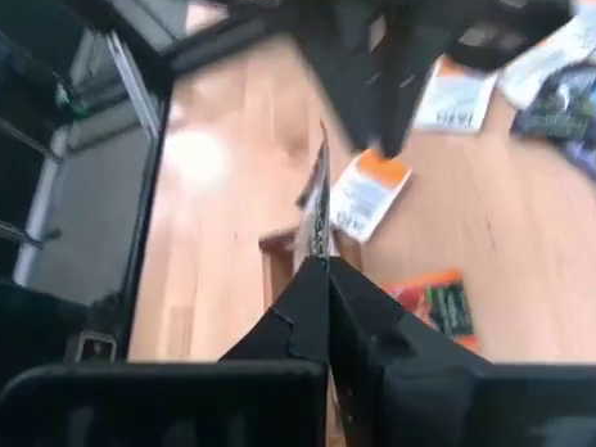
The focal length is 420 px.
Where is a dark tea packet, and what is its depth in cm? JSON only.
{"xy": [577, 93], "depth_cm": 34.1}
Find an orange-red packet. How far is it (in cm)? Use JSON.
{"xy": [430, 297], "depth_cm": 33.7}
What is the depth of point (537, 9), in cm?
19.3
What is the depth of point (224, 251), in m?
0.47
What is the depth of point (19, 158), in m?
2.35
